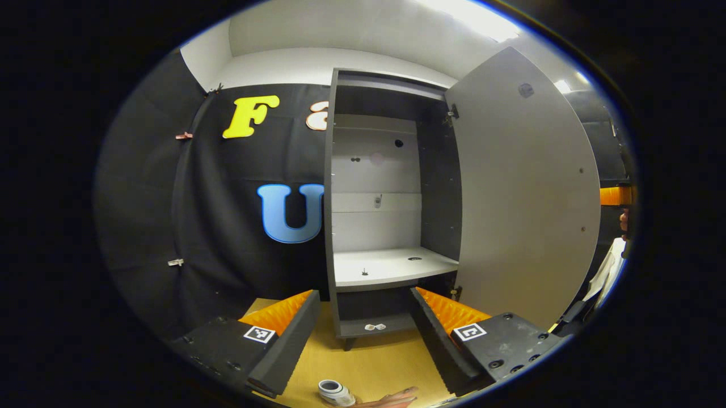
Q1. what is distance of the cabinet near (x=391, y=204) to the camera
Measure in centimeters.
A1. Approx. 67.3 cm.

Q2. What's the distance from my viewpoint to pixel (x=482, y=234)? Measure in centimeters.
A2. Approx. 35.7 cm.

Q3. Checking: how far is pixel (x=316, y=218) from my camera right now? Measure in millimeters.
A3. Approx. 807 mm.

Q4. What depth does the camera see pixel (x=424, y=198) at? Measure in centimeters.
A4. Approx. 66.5 cm.

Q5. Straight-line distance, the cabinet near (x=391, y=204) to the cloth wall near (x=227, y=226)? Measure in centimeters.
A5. Approx. 76.2 cm.

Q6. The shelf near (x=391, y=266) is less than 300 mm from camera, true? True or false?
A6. False.

